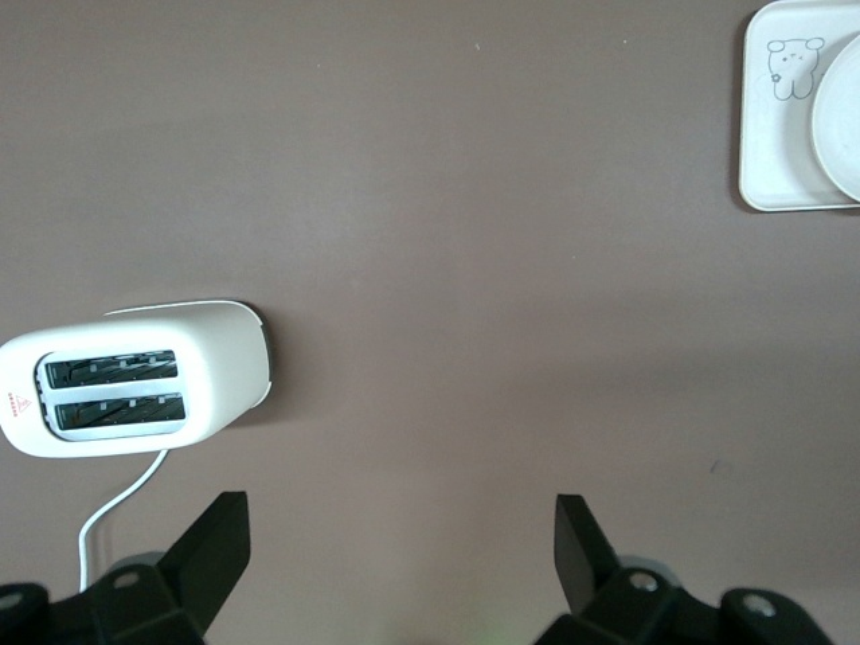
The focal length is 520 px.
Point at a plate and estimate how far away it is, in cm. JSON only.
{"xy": [841, 122], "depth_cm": 57.8}
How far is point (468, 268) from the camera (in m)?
0.618
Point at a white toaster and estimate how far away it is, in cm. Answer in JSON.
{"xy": [133, 384], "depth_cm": 49.6}
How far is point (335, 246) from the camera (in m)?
0.620
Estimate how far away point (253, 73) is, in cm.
59.5
